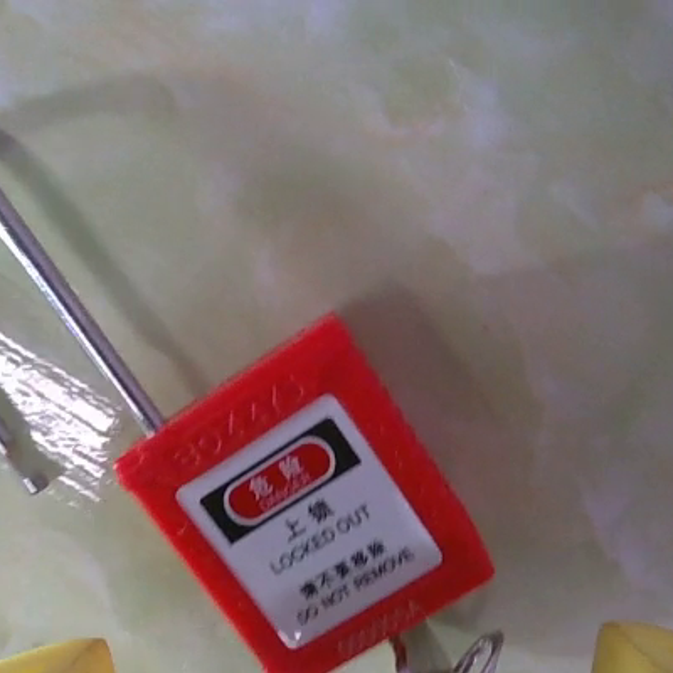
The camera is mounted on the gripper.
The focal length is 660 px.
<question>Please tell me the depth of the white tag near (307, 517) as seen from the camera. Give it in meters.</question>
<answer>0.095 m</answer>
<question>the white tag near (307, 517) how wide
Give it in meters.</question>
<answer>0.027 m</answer>
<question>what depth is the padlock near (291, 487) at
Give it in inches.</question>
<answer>3.7 in</answer>
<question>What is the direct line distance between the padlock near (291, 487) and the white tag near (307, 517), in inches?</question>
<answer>0.2 in</answer>
